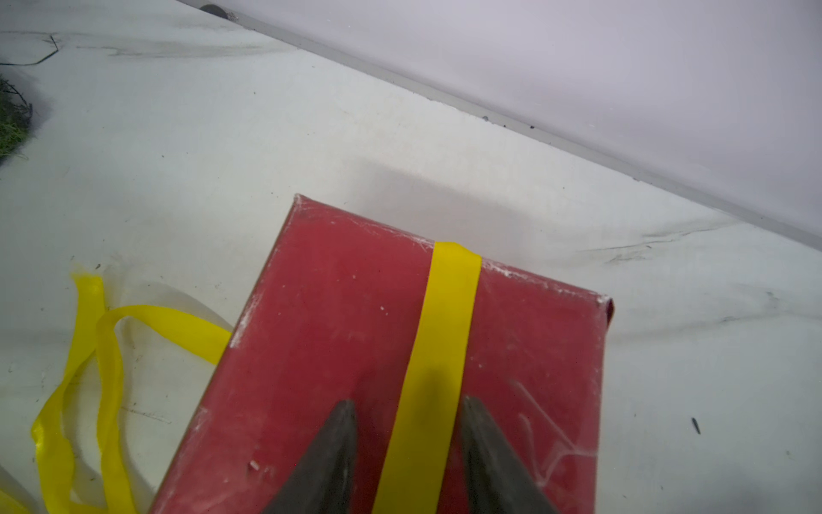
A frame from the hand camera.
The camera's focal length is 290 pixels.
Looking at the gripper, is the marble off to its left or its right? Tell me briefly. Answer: I'd say left.
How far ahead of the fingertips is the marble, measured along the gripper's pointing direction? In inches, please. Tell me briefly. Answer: 7.1 inches from the fingertips.
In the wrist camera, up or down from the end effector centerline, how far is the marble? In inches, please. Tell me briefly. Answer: Target offset 2.8 inches up.
